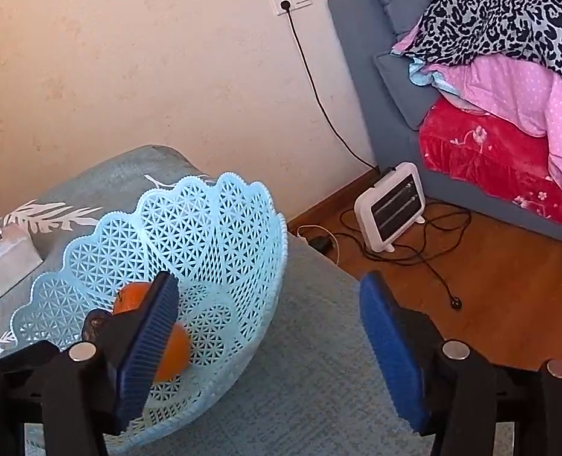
<question>Which is more close to camera, pixel x=111, y=424 or pixel x=460, y=19?</question>
<answer>Pixel x=111, y=424</answer>
<question>Estimate the distance that separates pixel x=460, y=19 and pixel x=285, y=254. A rough figure will do.</question>
<answer>About 133 cm</answer>
<question>Please report the distance between the lens and pixel x=359, y=389. A rough figure will do.</question>
<answer>About 16 cm</answer>
<question>Please tell me the depth of pixel x=285, y=254 as seen from the camera. A rough figure will do.</question>
<answer>About 17 cm</answer>
<question>Depth-wise, pixel x=471, y=178 or pixel x=436, y=179: which comes first?</question>
<answer>Pixel x=471, y=178</answer>
<question>How much distance separates the camera from pixel x=219, y=14? A rough figure will do.</question>
<answer>About 115 cm</answer>
